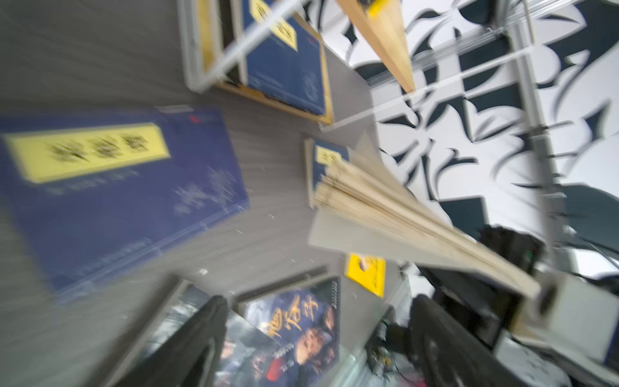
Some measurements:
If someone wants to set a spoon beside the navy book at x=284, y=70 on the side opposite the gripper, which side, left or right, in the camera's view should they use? left
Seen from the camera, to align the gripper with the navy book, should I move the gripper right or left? left
